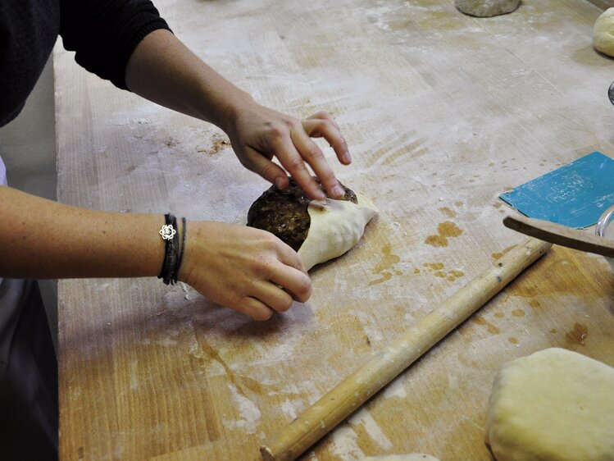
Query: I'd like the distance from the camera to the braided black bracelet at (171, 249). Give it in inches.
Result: 34.8
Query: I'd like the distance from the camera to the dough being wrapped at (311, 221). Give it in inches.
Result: 38.6
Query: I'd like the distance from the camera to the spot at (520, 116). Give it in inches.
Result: 46.5
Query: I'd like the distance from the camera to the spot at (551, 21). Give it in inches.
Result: 54.4
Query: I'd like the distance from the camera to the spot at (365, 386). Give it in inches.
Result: 33.5
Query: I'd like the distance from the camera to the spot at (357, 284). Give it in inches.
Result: 38.4
